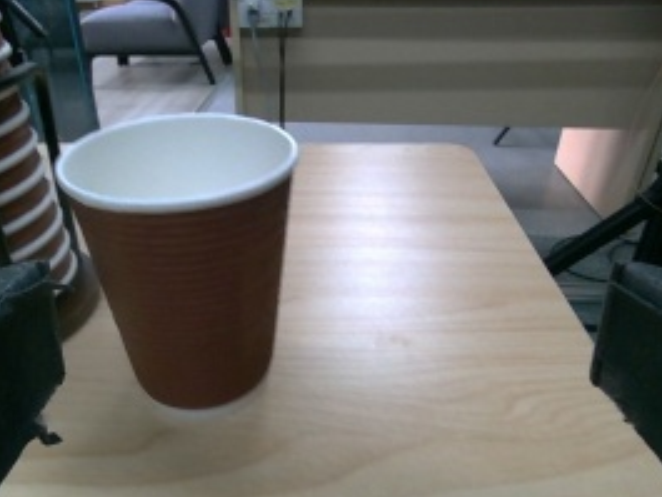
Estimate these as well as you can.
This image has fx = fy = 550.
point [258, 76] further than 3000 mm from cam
nope
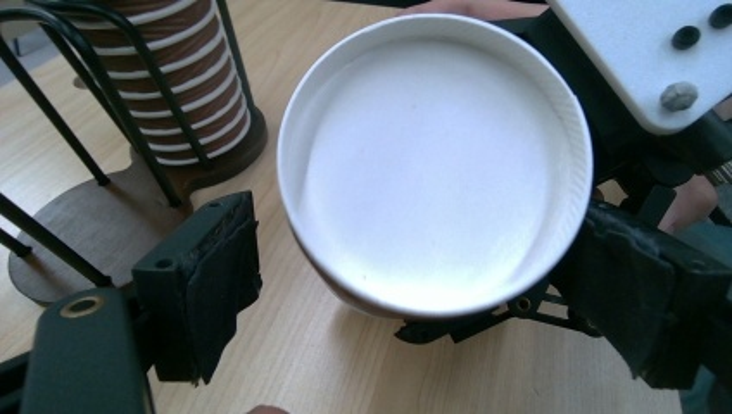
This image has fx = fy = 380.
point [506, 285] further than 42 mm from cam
yep
